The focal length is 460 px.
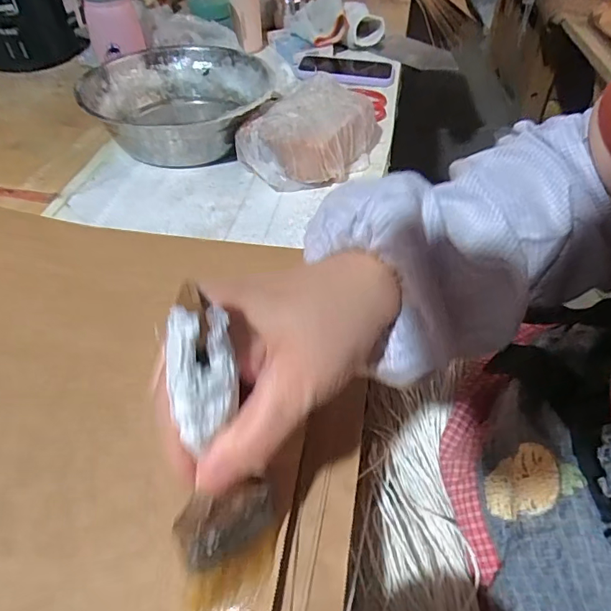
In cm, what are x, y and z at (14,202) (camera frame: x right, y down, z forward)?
(-32.6, -11.5, 51.6)

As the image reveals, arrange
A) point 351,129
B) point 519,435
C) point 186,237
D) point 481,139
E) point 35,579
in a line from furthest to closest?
point 481,139
point 351,129
point 186,237
point 519,435
point 35,579

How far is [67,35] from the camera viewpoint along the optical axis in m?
0.79

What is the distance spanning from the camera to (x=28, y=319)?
0.36 meters

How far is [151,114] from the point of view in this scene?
0.65 meters

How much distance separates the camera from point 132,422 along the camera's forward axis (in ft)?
0.99

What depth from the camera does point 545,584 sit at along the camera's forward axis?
0.26 m

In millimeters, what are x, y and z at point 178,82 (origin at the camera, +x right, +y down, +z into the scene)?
(-181, -318, 656)

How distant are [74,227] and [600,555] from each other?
0.48 metres

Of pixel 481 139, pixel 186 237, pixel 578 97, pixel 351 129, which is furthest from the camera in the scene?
pixel 481 139

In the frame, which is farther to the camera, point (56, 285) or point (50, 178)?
point (50, 178)

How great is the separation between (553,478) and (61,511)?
281 millimetres

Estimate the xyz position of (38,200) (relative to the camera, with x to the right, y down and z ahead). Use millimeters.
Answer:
(-298, -117, 515)

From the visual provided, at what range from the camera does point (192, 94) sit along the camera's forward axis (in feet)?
2.19

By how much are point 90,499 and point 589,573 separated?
10.77 inches

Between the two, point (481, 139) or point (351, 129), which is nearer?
point (351, 129)

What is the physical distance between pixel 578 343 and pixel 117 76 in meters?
0.62

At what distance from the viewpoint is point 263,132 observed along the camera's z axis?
514 mm

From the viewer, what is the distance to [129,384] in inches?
12.61

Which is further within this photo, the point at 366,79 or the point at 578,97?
the point at 578,97

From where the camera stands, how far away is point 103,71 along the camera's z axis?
1.932 ft

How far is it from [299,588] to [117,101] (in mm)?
608

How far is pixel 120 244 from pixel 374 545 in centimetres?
34.2
